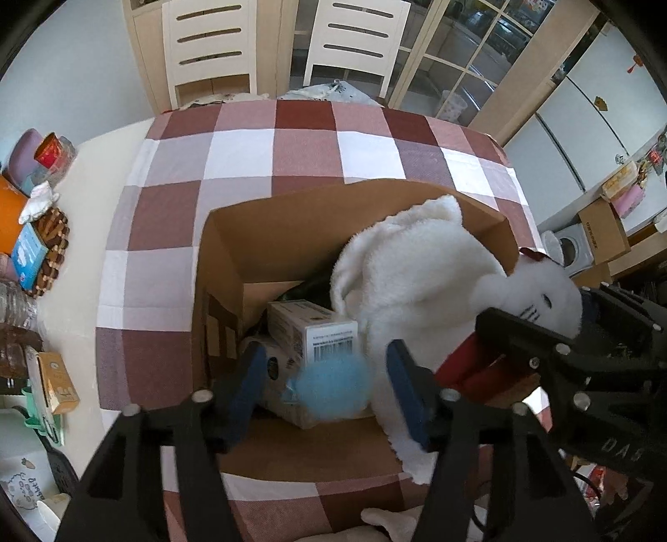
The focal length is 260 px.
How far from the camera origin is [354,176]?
0.332m

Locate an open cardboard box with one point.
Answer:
(292, 217)

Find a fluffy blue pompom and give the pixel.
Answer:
(334, 388)

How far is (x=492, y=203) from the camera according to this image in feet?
1.230

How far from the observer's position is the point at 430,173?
0.362 meters

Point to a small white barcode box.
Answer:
(317,329)
